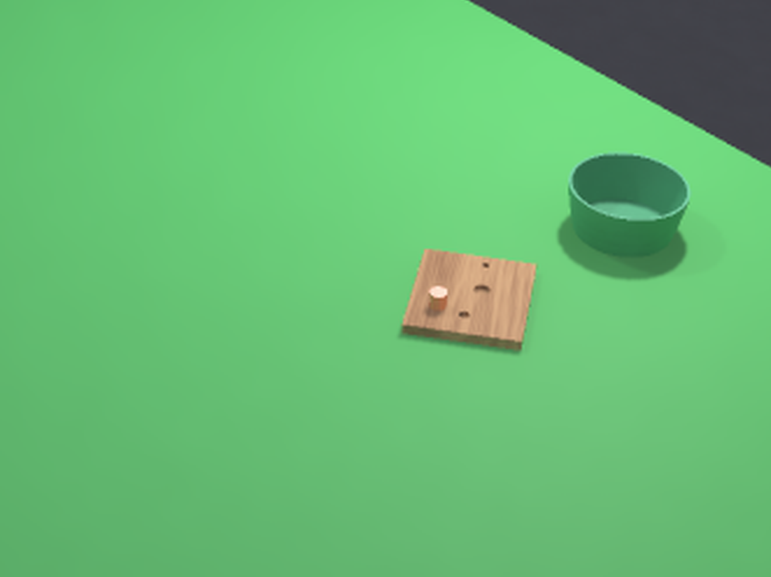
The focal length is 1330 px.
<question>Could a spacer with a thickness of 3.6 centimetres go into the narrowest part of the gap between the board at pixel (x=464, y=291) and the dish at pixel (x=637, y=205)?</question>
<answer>yes</answer>
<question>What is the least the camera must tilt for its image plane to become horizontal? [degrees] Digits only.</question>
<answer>53</answer>
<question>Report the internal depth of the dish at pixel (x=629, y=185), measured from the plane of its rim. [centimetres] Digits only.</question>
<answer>4.2</answer>
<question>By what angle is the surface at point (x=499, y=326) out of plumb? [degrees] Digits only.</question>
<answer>88</answer>
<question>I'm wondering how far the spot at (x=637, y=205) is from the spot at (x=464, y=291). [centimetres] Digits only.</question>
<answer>21.7</answer>
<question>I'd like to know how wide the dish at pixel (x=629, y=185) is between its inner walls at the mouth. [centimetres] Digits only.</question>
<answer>10.1</answer>
